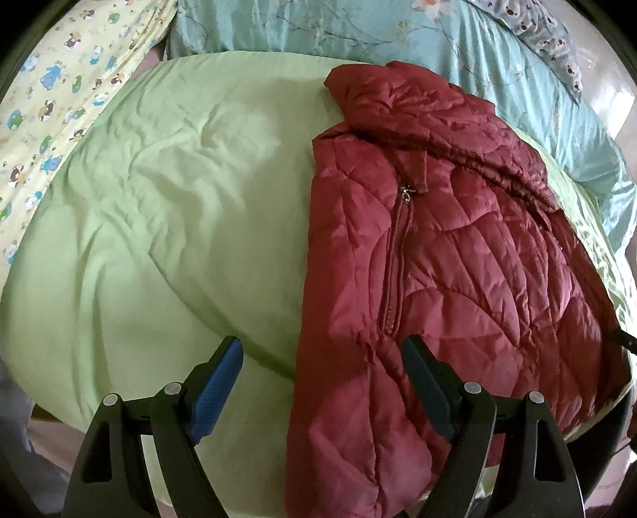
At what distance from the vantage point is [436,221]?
0.187 meters

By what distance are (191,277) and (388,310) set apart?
0.487 feet

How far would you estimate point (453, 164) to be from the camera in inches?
9.63

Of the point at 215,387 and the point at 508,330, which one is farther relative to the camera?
the point at 508,330

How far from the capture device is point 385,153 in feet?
0.758

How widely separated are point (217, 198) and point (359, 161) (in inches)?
5.21

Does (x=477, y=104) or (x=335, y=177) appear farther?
(x=477, y=104)

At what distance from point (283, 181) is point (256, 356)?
15.6cm

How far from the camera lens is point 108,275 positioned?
160 millimetres

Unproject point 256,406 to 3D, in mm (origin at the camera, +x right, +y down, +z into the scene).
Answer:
(-41, 90, 142)

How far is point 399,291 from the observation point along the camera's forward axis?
0.163m

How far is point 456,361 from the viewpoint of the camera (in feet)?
0.463

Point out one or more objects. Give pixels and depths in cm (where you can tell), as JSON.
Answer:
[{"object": "yellow cartoon-print cloth", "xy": [52, 99]}, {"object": "dark red quilted jacket", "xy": [450, 255], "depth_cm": 17.4}, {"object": "light blue floral duvet", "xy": [398, 36]}, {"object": "light green quilt", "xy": [159, 222], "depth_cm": 19.2}]

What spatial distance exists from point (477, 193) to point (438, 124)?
0.093 m

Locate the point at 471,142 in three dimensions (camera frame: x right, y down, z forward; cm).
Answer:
(17.8, -14.7, 23.3)

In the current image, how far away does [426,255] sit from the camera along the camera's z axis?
0.567 ft

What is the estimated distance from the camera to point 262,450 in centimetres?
12.8

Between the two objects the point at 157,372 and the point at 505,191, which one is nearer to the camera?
the point at 157,372
